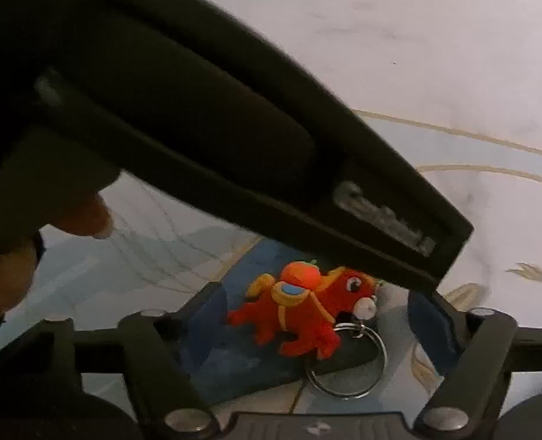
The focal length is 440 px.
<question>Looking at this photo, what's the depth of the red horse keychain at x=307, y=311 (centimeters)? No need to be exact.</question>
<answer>roughly 16 cm</answer>
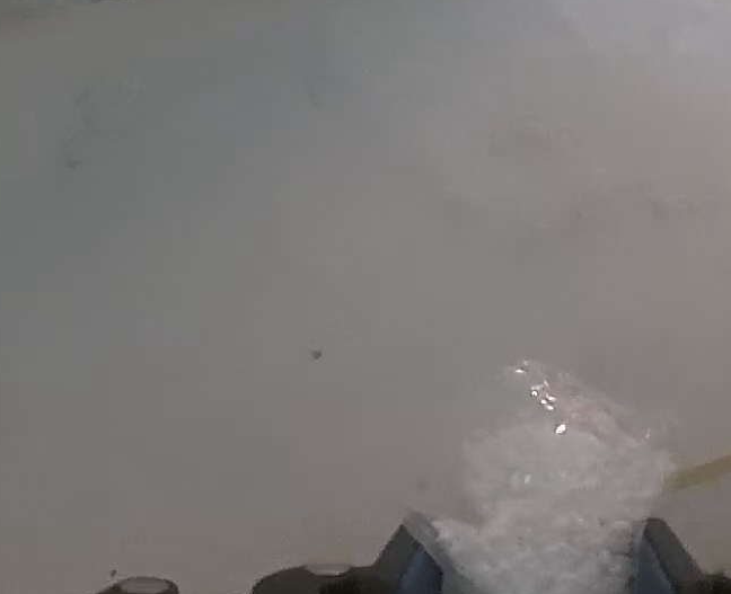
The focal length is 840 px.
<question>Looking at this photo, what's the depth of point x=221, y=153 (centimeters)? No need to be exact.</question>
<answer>roughly 29 cm</answer>
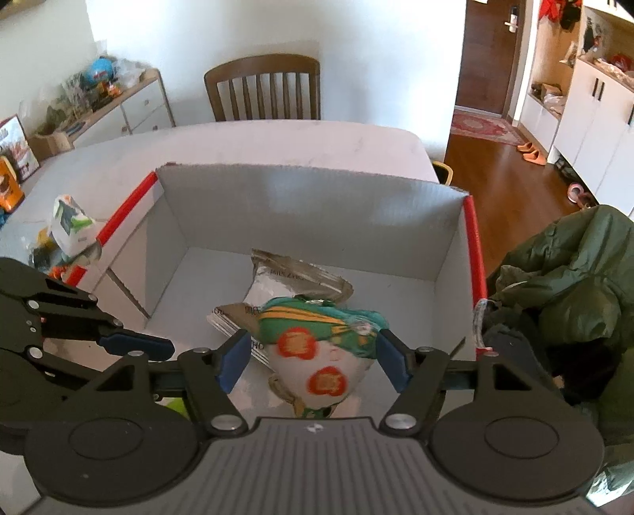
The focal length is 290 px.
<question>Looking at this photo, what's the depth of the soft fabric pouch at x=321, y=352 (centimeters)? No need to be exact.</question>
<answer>roughly 13 cm</answer>
